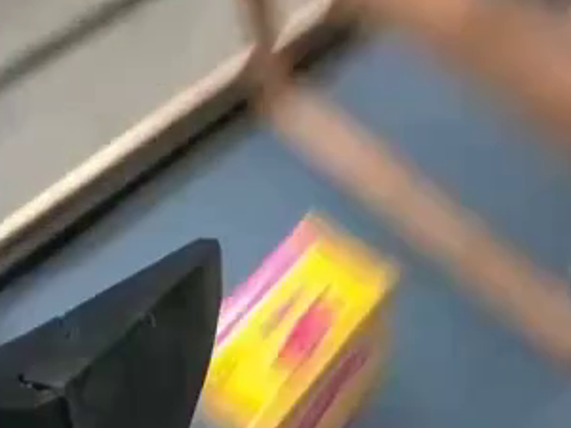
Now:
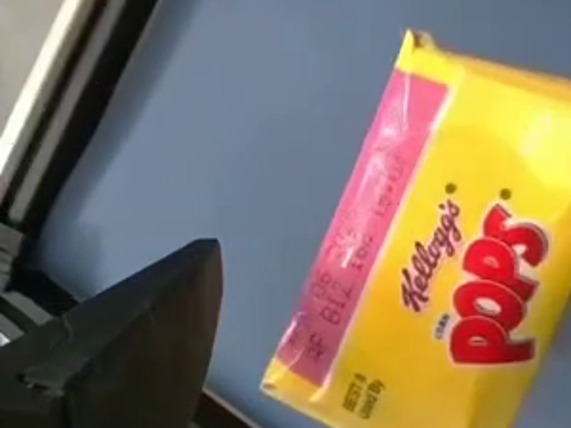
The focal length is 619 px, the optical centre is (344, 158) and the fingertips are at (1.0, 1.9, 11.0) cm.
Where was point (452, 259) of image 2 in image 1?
[293, 314]
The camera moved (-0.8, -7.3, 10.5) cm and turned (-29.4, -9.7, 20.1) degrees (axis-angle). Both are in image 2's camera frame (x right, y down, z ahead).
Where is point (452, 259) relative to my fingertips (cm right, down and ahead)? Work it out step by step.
Match in image 1: (293, 314)
Lens distortion: small
Without the rotation = (293, 314) rotated by (29.4, 9.7, -20.1) degrees = (399, -16)
Shift in y = -16 - 259 = -275 px
Pixels from centre = -16 - 158 = -174 px
Depth = (focal length · move down - pixels from centre · move ahead) / shift = (619 · (-7.3) - (-174) · 10.5) / (-275) = (-4518.7 - (-1827)) / (-275) = -2691.7 / (-275) = 9.8 cm
Right of the camera = (x - centre x) · depth / focal length = (452 - 344) · 9.8 / 619 = 1.7 cm
Down from the camera = (y - centre y) · depth / focal length = (259 - 158) · 9.8 / 619 = 1.6 cm
From the fingertips = (right, down, depth) - fingertips = (1.7, 1.6, 9.8) - (1.0, 1.9, 11.0) = (0.7, -0.3, -1.2) cm
Between the fingers? yes
